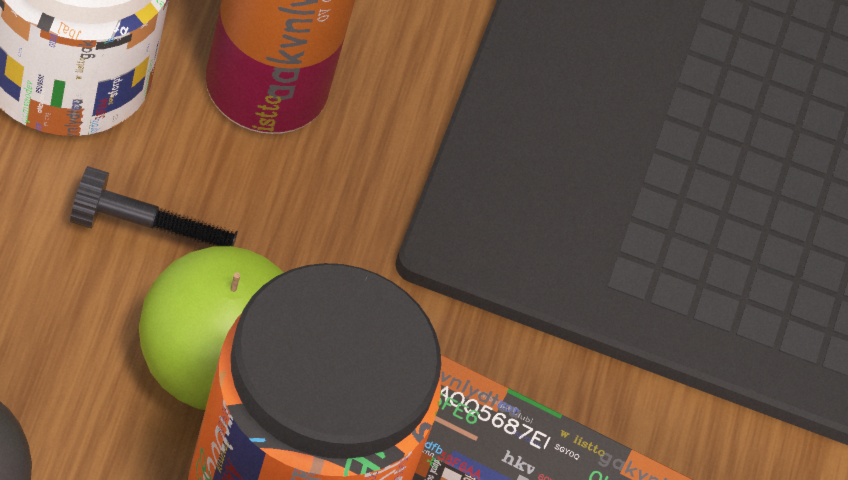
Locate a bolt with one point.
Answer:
(138,212)

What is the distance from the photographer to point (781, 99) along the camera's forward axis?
151.2 centimetres

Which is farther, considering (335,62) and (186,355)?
(335,62)

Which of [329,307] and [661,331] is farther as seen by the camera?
[661,331]

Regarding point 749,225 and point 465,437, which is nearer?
point 465,437

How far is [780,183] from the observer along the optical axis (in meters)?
1.489

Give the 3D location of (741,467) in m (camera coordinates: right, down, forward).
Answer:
(0.130, 0.093, 1.422)

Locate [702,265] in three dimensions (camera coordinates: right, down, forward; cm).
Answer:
(11.7, 1.1, 145.7)

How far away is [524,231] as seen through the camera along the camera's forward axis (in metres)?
1.451

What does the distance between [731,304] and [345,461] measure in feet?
0.885

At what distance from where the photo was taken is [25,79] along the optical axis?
1.416m

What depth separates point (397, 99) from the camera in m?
1.491

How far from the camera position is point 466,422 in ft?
4.494

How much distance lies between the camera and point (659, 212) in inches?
57.79

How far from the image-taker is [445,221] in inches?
56.95

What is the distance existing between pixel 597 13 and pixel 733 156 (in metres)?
0.090

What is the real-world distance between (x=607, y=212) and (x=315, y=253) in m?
0.126

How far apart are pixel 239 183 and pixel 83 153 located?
66mm
